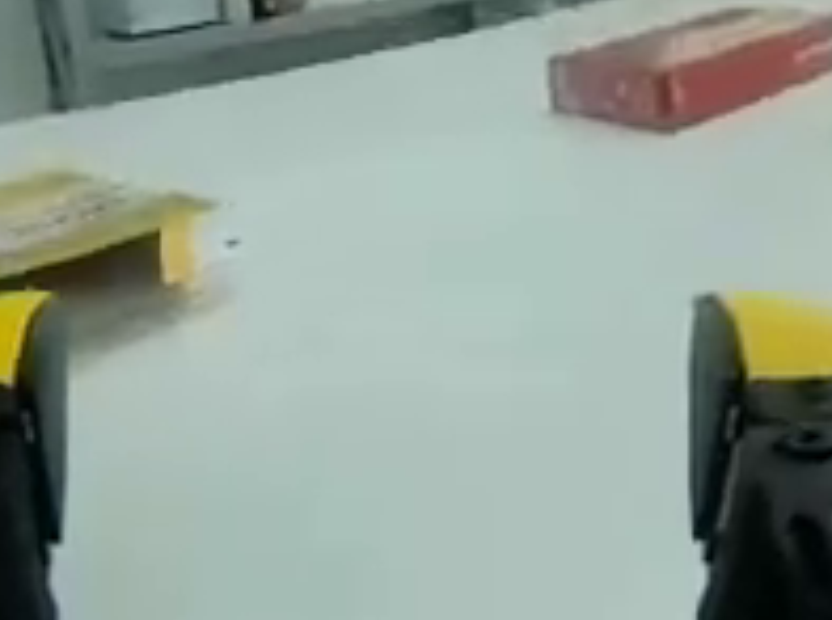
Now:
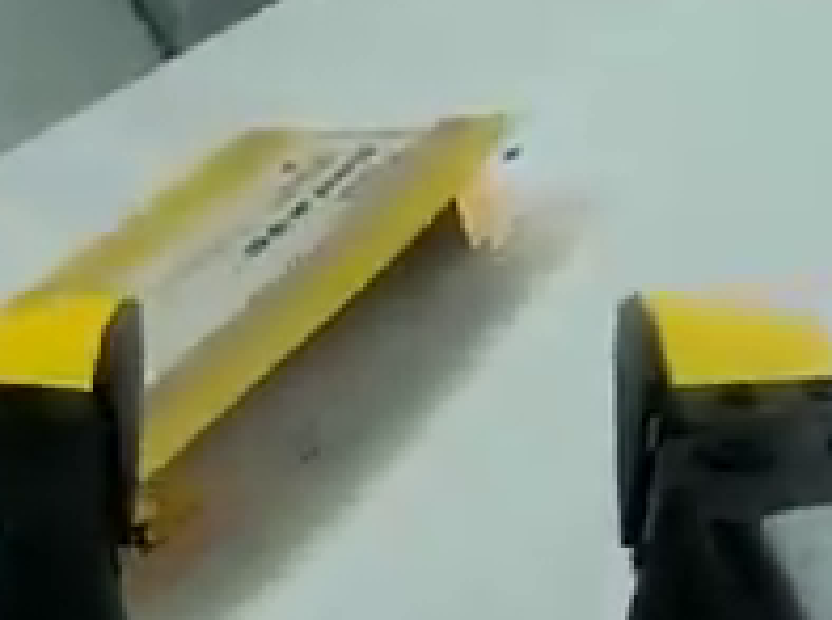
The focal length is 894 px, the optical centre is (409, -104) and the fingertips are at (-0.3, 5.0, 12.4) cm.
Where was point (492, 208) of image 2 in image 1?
[188, 262]
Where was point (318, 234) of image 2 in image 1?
[58, 232]
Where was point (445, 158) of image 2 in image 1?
[155, 213]
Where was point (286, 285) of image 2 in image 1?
[10, 253]
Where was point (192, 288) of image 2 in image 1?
out of view
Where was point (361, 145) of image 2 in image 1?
[121, 194]
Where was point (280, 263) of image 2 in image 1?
[22, 242]
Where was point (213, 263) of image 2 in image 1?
out of view
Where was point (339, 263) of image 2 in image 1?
[45, 248]
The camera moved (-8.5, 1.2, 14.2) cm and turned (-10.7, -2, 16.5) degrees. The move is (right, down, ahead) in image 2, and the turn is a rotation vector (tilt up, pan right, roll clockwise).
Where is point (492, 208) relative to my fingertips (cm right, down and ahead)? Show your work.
Same point in image 1: (188, 262)
Lens distortion: too large to triangulate
Depth ≈ 35.2 cm
Right of the camera ≈ 3.4 cm
Down from the camera ≈ 12.9 cm
From the fingertips = (right, down, depth) - fingertips = (3.4, 12.9, 35.2) - (-0.3, 5.0, 12.4) = (3.7, 7.9, 22.8) cm
If I closed now, would that point be between the fingertips? no
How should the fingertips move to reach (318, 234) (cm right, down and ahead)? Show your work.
Same point in image 1: (58, 232)
Lens distortion: too large to triangulate
Depth ≈ 32.2 cm
Right of the camera ≈ -3.5 cm
Down from the camera ≈ 12.9 cm
From the fingertips = (right, down, depth) - fingertips = (-3.5, 12.9, 32.2) - (-0.3, 5.0, 12.4) = (-3.2, 7.9, 19.8) cm
If I closed now, would that point be between the fingertips? no
